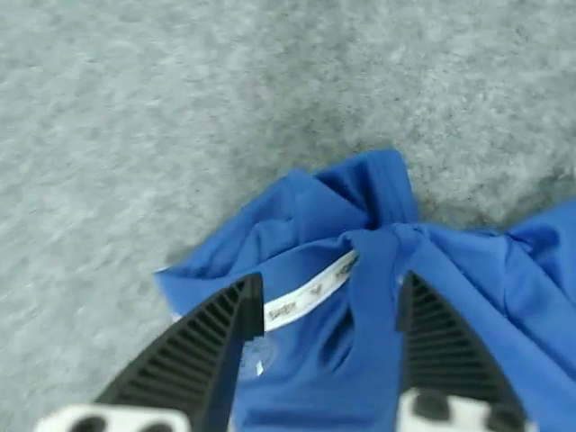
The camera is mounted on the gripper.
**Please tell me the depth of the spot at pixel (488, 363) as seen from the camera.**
roughly 9.0 cm

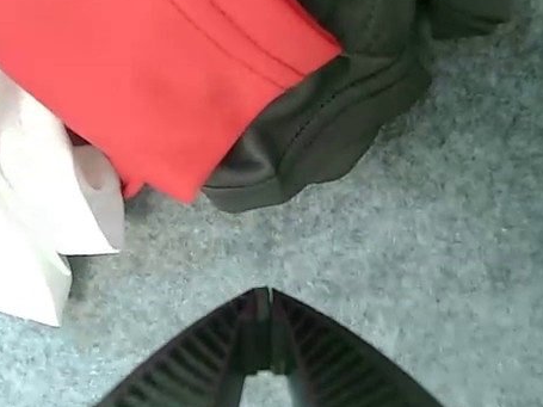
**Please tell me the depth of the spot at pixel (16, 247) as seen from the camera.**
roughly 15.9 cm

